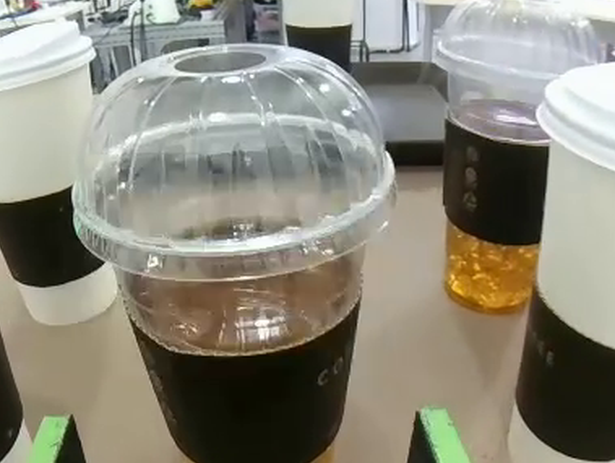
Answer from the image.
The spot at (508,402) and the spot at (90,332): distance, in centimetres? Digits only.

23.8

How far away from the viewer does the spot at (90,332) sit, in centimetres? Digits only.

32.8

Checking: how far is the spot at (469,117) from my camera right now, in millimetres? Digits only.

285

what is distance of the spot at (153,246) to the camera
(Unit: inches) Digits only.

5.1

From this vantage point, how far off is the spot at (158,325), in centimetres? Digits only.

14.7

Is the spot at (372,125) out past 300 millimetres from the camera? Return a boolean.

False

